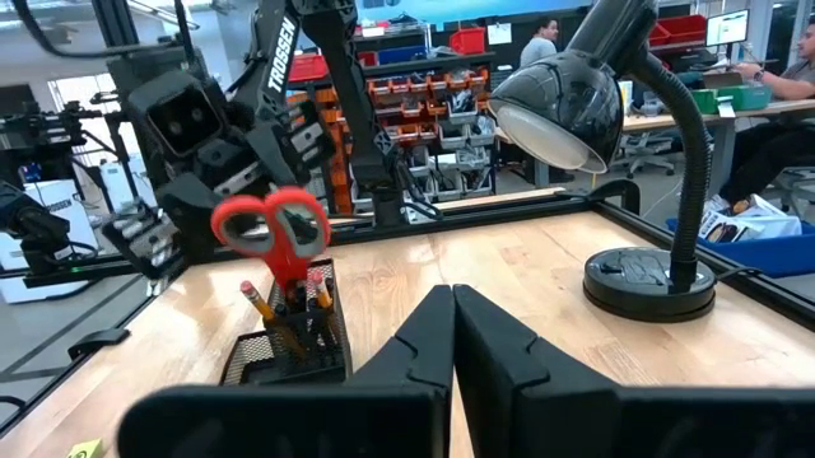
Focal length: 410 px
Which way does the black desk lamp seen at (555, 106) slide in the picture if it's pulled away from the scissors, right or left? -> right
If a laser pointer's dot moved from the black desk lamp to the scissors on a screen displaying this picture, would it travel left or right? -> left
